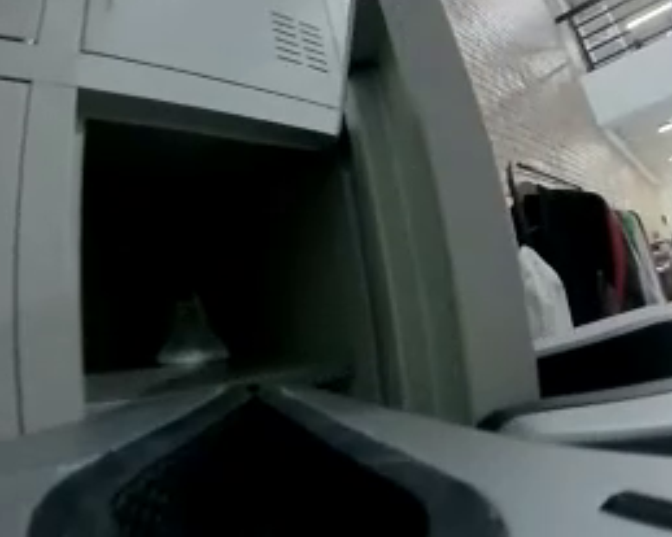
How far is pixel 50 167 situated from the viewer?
18.2 centimetres

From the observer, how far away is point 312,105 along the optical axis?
342 millimetres

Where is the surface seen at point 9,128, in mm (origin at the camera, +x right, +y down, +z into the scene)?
(-186, -77, 165)

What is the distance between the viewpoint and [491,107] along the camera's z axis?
1818 millimetres

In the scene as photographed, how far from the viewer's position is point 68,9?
19.3cm

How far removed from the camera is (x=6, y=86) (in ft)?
0.537

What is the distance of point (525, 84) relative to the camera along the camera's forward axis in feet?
7.837

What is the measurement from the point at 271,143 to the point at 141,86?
149mm

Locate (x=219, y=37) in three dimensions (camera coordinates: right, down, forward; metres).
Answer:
(-0.092, -0.194, 0.281)

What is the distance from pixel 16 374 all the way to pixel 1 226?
81 mm

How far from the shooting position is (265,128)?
1.013ft

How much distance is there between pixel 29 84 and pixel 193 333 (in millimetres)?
328

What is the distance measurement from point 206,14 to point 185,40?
0.136 feet

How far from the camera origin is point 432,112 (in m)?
0.142

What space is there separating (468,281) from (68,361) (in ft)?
0.650

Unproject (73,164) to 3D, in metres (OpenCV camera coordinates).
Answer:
(-0.155, -0.060, 0.193)

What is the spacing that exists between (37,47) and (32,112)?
0.050m

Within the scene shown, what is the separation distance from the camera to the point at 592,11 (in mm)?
4328
